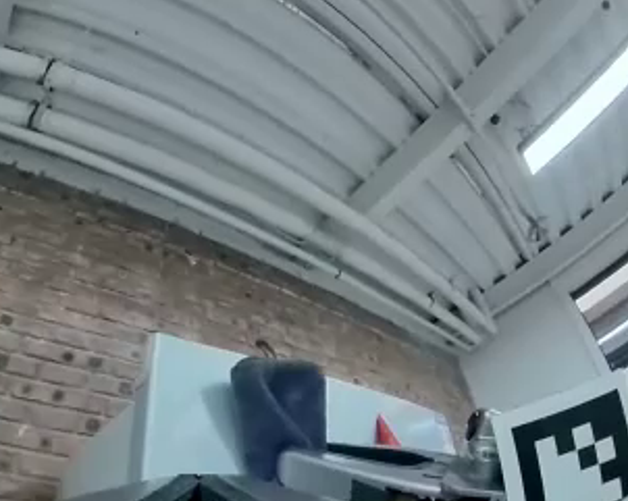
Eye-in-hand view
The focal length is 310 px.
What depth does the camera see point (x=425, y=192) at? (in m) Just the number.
2.051
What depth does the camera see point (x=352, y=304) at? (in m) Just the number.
1.991
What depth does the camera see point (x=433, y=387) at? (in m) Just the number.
2.156
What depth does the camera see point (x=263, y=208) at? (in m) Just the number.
1.329
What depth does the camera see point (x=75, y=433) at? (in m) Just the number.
0.494
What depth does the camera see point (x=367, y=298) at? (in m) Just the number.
2.044
